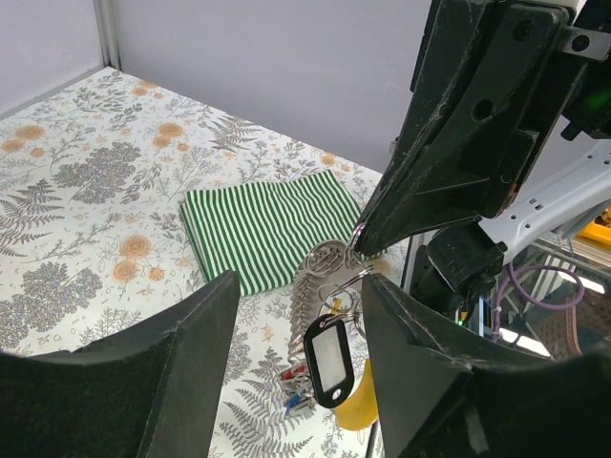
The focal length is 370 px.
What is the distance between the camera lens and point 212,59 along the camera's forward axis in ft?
2.470

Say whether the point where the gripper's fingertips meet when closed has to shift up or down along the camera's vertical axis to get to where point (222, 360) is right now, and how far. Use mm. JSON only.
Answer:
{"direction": "down", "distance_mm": 23}

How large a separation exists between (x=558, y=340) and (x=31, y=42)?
1.006 m

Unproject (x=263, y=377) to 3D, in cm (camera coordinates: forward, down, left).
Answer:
(42.9, 16.6, 5.2)

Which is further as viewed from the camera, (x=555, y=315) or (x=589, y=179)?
(x=555, y=315)

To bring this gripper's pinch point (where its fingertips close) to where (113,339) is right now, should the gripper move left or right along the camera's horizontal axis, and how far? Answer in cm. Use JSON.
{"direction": "left", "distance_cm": 3.8}

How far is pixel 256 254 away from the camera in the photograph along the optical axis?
0.530m

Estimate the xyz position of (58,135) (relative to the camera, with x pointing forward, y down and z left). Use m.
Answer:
(0.616, -0.166, 0.418)

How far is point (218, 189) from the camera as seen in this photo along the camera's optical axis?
1.901 feet

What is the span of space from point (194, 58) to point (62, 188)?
15.37 inches

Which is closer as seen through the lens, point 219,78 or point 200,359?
point 200,359

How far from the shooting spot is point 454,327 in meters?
0.089

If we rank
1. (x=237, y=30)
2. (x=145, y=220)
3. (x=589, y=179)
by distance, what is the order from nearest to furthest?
(x=589, y=179)
(x=145, y=220)
(x=237, y=30)

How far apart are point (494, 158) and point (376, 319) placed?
114 mm

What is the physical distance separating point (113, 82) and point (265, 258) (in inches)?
20.85

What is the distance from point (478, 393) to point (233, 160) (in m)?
0.659

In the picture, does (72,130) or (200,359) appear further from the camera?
(72,130)

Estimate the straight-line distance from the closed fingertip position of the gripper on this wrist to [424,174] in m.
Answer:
0.074

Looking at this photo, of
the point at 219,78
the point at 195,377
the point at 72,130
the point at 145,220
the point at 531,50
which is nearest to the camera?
the point at 195,377

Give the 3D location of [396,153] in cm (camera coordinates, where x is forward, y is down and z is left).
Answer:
(17.4, -3.8, -4.2)

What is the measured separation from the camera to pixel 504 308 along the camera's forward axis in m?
0.583

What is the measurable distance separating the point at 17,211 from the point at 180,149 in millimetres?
262

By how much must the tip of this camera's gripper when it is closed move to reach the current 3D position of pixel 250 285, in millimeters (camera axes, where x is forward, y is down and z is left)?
(345, 50, 72)

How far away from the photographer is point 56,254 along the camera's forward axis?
0.471 meters

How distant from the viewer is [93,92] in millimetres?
715

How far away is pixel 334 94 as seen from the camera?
725 mm

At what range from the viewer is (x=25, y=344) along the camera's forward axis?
1.292 ft
